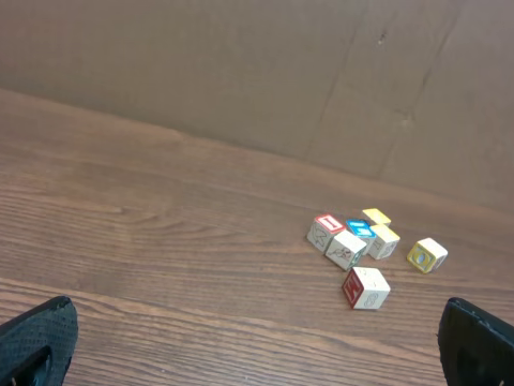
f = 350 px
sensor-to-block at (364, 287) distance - 13.2 inches
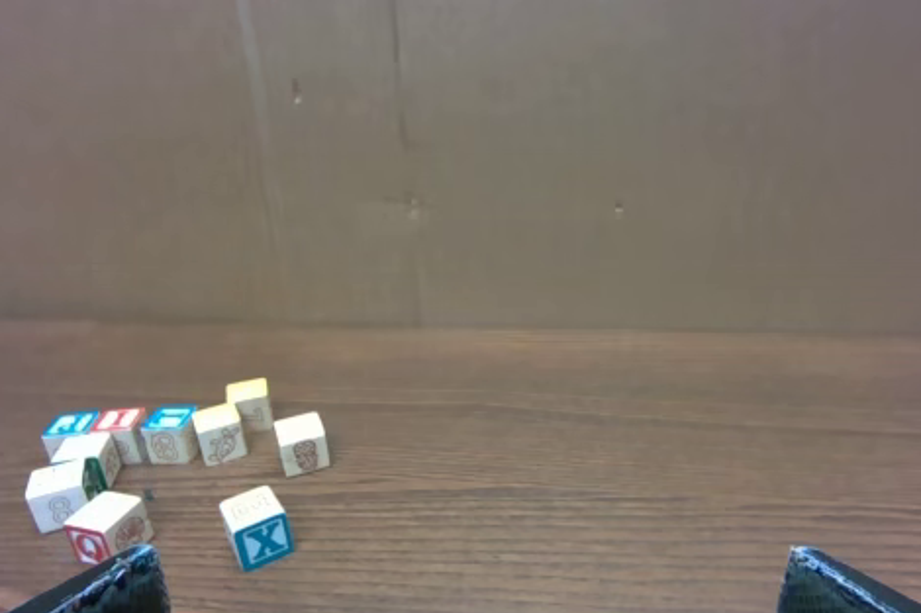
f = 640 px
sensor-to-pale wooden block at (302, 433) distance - 16.9 inches
